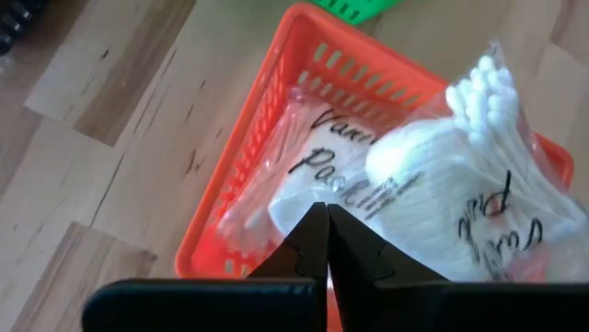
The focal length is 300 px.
Input: Looking at this photo, is the cotton pad pack at pixel (419, 175) or pixel (544, 117) farther from where the picture was taken?
Output: Pixel (544, 117).
Input: Looking at this photo, is the cotton swab pack at pixel (492, 101) or pixel (67, 177) farther from where the picture was taken?
Output: Pixel (67, 177).
Input: Looking at this photo, is pixel (484, 102) or pixel (531, 29) farther from where the picture was taken?
Output: Pixel (531, 29).
Input: Looking at this photo, is pixel (389, 148) or pixel (71, 188) farther from where the picture was taken?
Output: Pixel (71, 188).
Input: Based on this photo, what's the distance between the cotton pad pack at pixel (419, 175) and the orange basket at pixel (264, 136)? A rough figure will do.
Output: 67 mm.
Input: Tell me if the orange basket at pixel (264, 136) is nearer to the camera than 200 mm. Yes or no?
Output: Yes.
Input: Please tell me the depth of pixel (556, 153) as seen from the camera. A rough figure will do.
Output: 134 mm.
